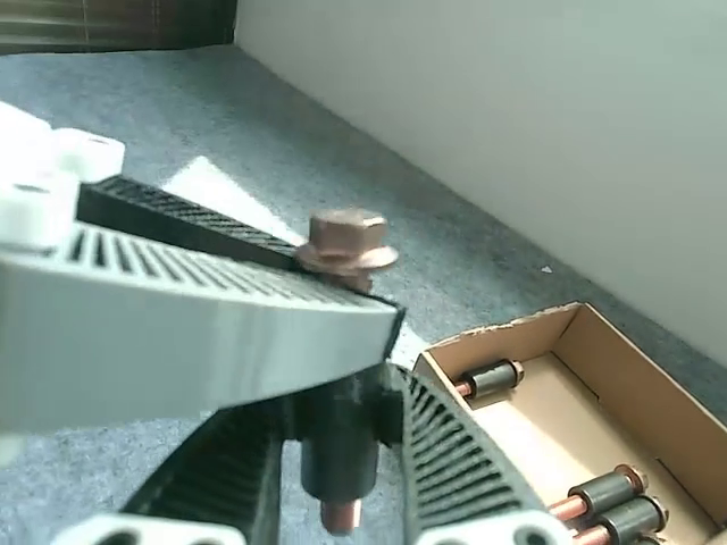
how far behind the dark sleeve at 339,436, depth-wise, is point 385,502 in cm? Roughly is fine. Return JSON.
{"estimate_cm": 18}
How far does the camera sit from point 603,220 in cm? Roughly is fine. Return JSON.
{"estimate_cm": 53}
Is the distance from the camera to point 136,26 smaller than the distance from the camera to point 539,346? Return JSON.
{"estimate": false}
Based on this photo, what's the distance between point 542,127 and the dark sleeve at 339,436 in cm? Roughly is fine. Return JSON.
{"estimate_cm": 51}
How far does the camera sit from point 432,409 in cm? Roughly is fine. Return JSON.
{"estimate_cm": 11}
what depth is point 542,127 at
(in cm) Roughly is fine. Return JSON.
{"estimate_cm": 54}
